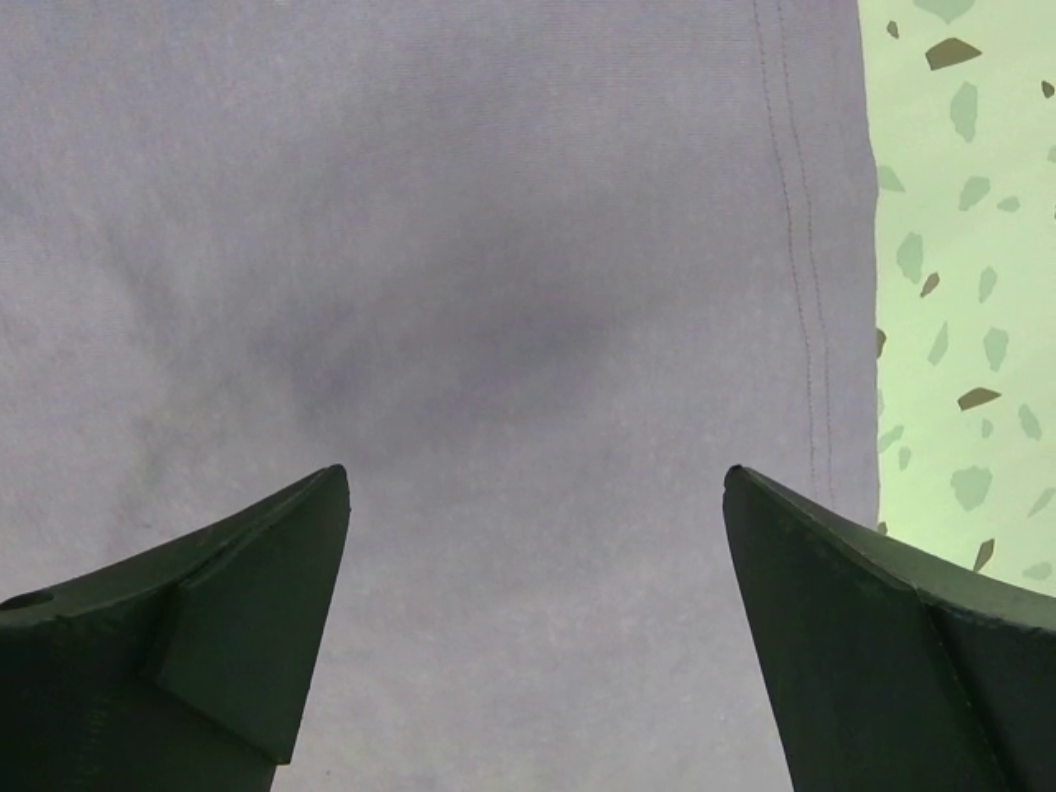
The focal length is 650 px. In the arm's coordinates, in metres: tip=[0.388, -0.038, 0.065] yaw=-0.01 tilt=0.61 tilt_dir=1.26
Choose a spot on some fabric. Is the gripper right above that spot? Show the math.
Fabric: at (525, 263)
Where the gripper would land: (501, 415)
Error right in the picture: about 0.008 m
Error up in the picture: about 0.046 m
Picture right, in the arm's axes = (cos(yaw), sin(yaw)) = (cos(-0.01), sin(-0.01)) = (1.000, -0.010)
Picture up, in the arm's axes = (-sin(yaw), cos(yaw)) = (0.010, 1.000)
Move = error right * picture right + error up * picture up = 0.008 * (1.000, -0.010) + 0.046 * (0.010, 1.000) = (0.008, 0.046) m
New position = tip + move = (0.388, -0.038) + (0.008, 0.046) = (0.396, 0.008) m
Distance to move = sqrt(0.008^2 + 0.046^2) = 0.047 m
Lined up (within 0.02 m)? 0.047 >= 0.02, so no
